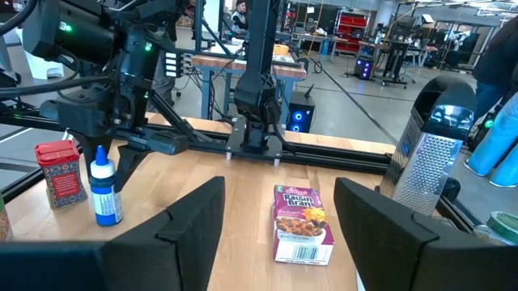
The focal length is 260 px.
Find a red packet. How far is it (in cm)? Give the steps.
Position in the image: (61, 174)
Edge pixels: (53, 142), (72, 205)
Span in pixels = sqrt((72 - 53)^2 + (205 - 142)^2) = 66 px
Physical span ≈ 9.9 cm
Depth = focal length * physical span / span in pixels = 260 * 9.9 / 66 = 39.0 cm
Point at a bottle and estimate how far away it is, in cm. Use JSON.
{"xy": [105, 194], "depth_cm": 34.8}
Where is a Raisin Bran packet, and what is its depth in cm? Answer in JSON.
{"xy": [301, 222], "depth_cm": 36.3}
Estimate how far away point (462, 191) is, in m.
2.235
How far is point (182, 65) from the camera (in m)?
1.903
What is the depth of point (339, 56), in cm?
558.0
